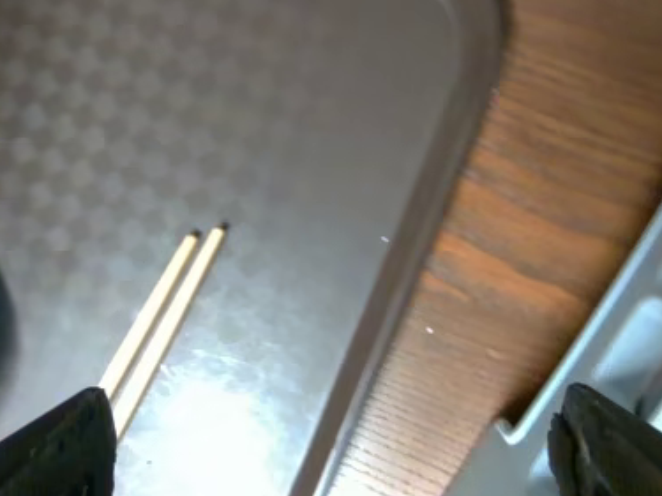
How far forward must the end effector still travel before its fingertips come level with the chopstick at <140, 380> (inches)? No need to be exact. Something like 6in.
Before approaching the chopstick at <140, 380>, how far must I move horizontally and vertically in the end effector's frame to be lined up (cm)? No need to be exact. Go 9cm to the left and 11cm down.
